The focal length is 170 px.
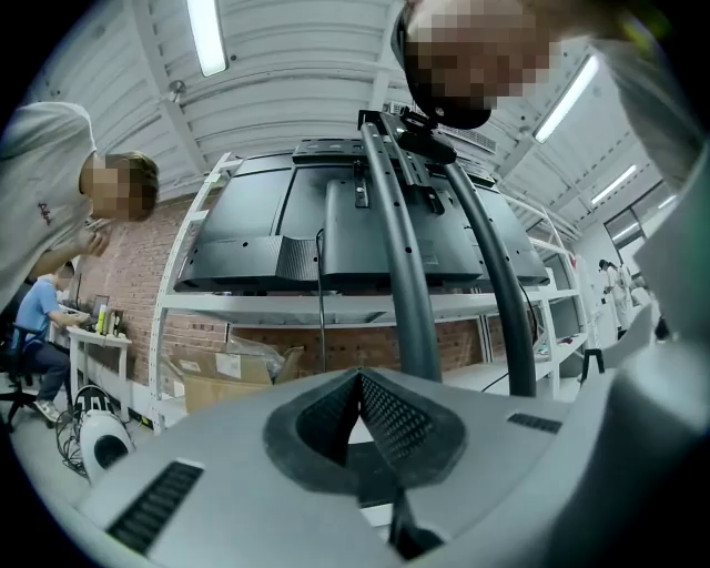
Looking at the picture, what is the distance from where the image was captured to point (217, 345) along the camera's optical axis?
0.971m

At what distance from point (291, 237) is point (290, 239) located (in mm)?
29

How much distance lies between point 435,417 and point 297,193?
519mm

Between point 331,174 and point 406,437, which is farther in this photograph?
point 331,174

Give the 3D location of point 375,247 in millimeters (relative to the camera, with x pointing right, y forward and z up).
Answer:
(36, 318, 71)

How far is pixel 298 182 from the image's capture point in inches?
17.48

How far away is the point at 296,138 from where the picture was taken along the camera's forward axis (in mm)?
1431

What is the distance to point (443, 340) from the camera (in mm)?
1214

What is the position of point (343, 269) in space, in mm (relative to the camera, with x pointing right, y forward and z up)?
(-24, 295, 28)

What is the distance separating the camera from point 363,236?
1.073 feet

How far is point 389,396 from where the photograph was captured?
7.5cm

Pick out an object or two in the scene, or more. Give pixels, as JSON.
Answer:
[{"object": "poles", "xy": [401, 266]}]

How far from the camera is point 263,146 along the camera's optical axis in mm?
1463

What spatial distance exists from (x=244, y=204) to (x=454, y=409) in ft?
1.895

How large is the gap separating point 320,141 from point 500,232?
65.4cm

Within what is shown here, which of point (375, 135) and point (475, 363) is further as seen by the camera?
point (475, 363)

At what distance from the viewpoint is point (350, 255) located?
307mm

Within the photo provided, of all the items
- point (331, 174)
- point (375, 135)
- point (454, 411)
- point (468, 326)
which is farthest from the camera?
point (468, 326)
